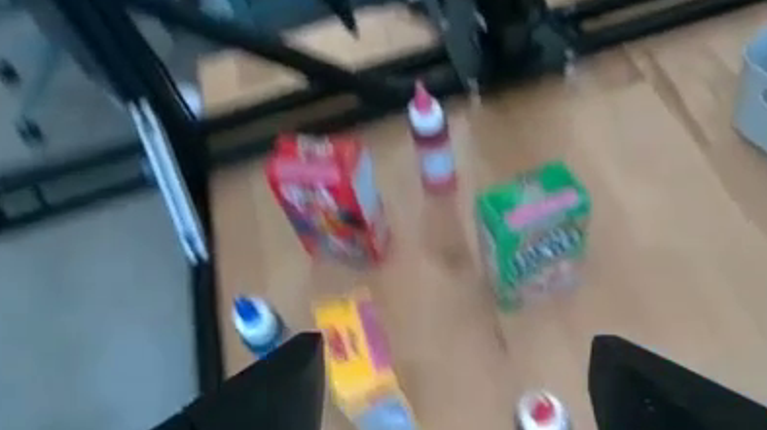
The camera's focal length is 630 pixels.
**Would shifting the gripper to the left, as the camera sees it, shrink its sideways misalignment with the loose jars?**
no

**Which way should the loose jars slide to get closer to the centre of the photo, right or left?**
left

